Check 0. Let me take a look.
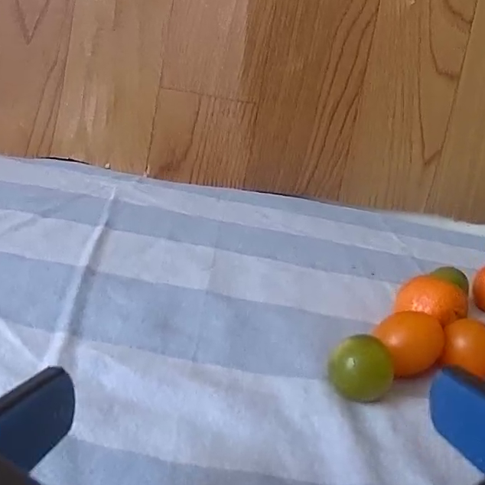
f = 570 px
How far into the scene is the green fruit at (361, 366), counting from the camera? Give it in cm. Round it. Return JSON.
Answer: {"value_cm": 22}
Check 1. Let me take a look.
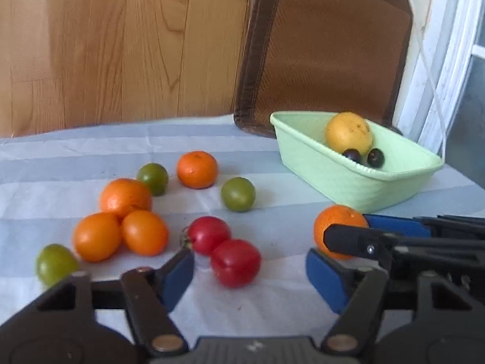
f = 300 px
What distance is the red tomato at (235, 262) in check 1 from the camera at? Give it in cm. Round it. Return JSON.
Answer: {"value_cm": 17}
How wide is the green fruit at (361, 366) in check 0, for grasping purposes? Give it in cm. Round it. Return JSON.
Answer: {"value_cm": 3}
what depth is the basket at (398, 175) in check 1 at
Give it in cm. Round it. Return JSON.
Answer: {"value_cm": 23}
